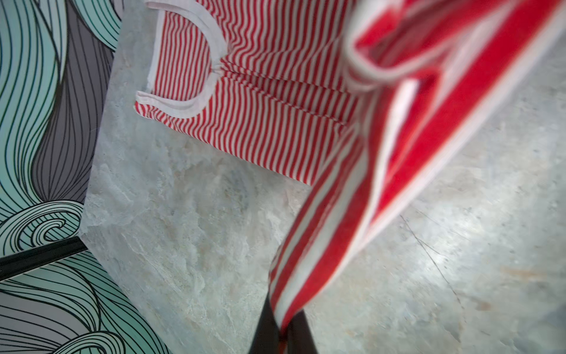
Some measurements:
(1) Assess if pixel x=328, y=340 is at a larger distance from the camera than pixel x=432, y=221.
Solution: yep
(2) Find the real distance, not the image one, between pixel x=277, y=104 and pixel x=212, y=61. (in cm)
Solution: 11.9
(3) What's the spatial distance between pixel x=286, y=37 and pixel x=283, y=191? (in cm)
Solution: 17.5
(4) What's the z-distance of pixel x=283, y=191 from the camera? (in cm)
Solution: 26.2
